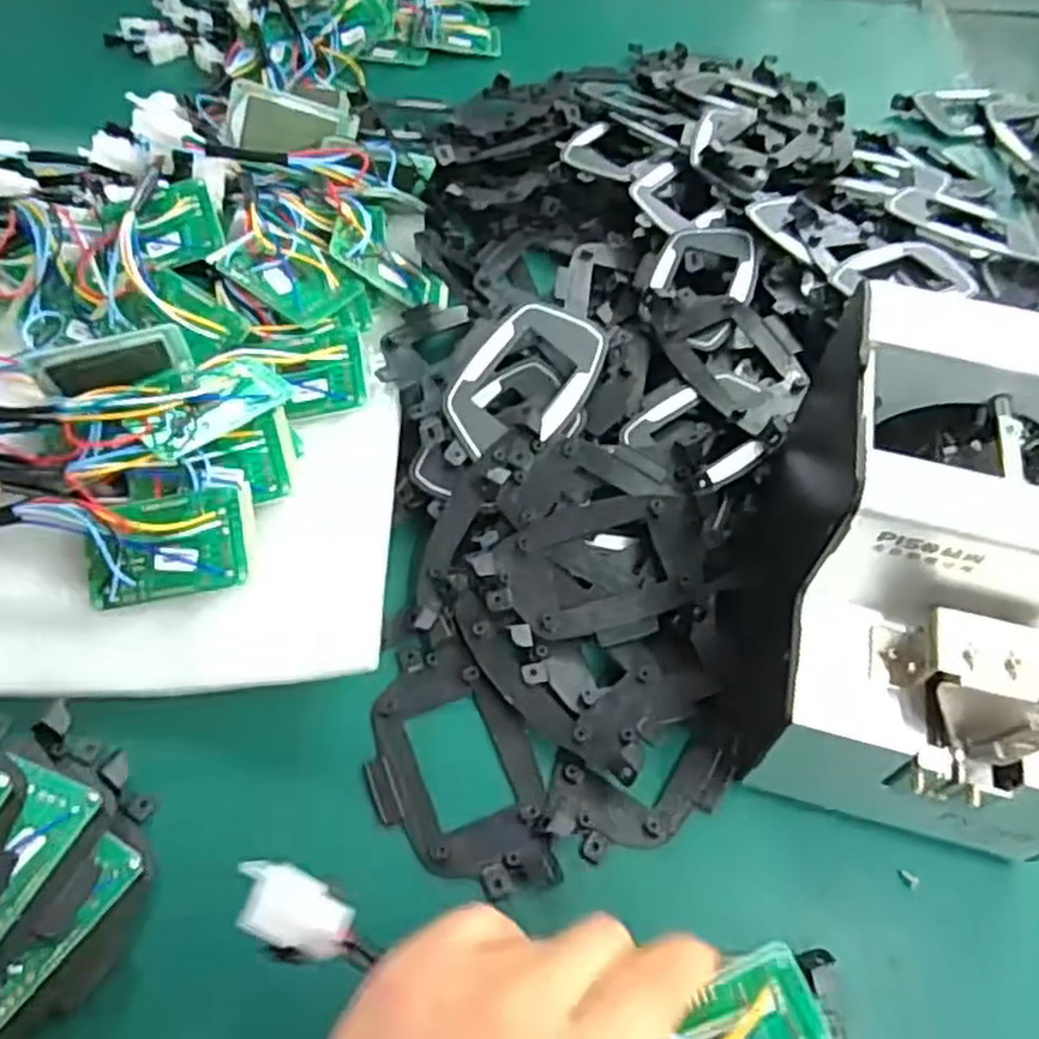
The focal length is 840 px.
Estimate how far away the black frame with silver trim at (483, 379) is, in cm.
44.4
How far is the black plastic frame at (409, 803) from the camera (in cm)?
36.9
